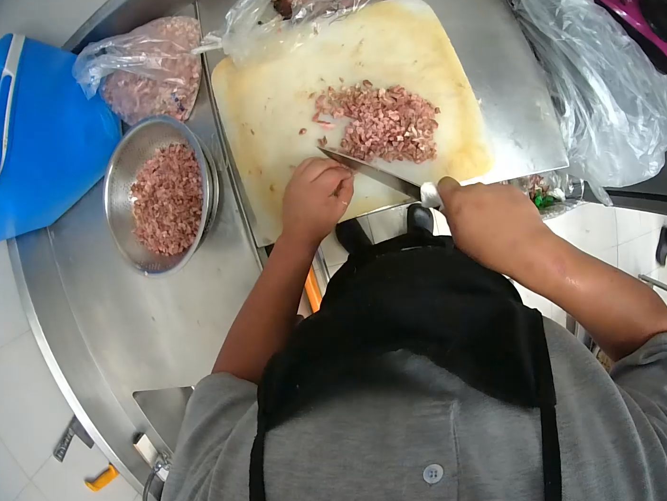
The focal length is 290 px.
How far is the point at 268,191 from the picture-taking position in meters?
0.437

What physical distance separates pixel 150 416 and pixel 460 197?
3.076 feet

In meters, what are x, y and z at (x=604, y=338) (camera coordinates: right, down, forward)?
(0.264, 0.082, 0.183)

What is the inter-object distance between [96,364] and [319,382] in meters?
0.810

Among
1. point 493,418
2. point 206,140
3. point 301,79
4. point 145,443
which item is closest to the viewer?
point 493,418

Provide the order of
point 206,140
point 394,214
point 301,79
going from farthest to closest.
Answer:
point 394,214
point 206,140
point 301,79

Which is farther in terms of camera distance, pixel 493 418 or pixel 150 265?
pixel 150 265

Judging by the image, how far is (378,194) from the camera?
1.386ft

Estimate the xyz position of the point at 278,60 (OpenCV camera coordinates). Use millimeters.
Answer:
(-92, -306, 391)

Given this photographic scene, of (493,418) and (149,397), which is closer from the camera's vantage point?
(493,418)

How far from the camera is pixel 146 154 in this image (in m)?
0.429

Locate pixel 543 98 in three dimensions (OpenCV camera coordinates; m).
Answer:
(0.377, -0.289, 0.379)

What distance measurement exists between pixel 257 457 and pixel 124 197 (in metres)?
0.497

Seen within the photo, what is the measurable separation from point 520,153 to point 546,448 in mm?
462

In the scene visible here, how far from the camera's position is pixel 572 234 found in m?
1.193

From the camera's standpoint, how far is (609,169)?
1.264ft

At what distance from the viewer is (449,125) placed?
388 mm

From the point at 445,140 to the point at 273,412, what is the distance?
41.1 cm

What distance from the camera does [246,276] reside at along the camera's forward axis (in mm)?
529

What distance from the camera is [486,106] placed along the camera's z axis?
399 millimetres

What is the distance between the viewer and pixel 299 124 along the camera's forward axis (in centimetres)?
41.2

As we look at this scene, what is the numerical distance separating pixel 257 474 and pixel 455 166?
44.3 centimetres
